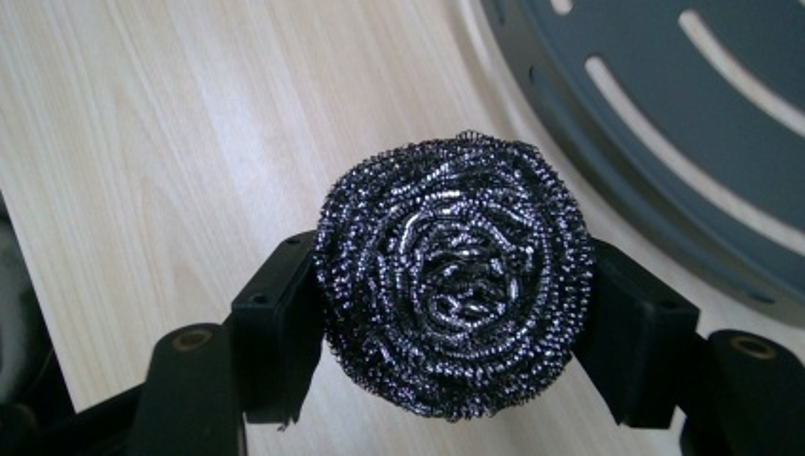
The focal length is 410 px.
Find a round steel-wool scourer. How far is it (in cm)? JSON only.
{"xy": [454, 247], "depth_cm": 6.6}
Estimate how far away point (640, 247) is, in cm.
16.4
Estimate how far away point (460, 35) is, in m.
0.17
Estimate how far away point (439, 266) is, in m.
0.07
